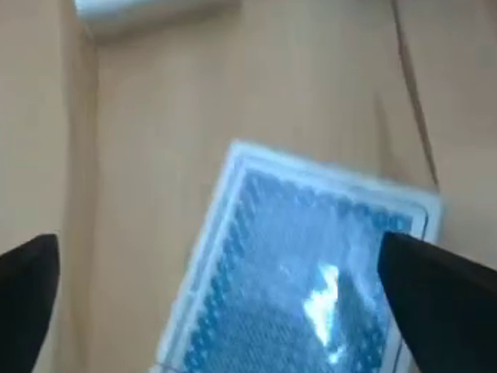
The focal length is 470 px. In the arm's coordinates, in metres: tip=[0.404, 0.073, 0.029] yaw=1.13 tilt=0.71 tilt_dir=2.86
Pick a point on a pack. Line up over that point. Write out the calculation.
Pack: at (299, 287)
Spot straight below the gripper: (230, 276)
Offset right in the picture ≈ 0.021 m
Offset up in the picture ≈ -0.005 m
Picture right, in the arm's axes = (cos(yaw), sin(yaw)) = (cos(1.13), sin(1.13)) = (0.427, 0.904)
Picture up, in the arm's axes = (-sin(yaw), cos(yaw)) = (-0.904, 0.427)
Move = offset right × picture right + offset up × picture up = 0.021 × (0.427, 0.904) + (-0.005) × (-0.904, 0.427) = (0.013, 0.017) m
Goal = tip + move = (0.404, 0.073) + (0.013, 0.017) = (0.417, 0.090) m
Distance to move = √(0.013² + 0.017²) = 0.021 m
Lined up already (within 0.02 m)? 0.021 ≥ 0.02, so no
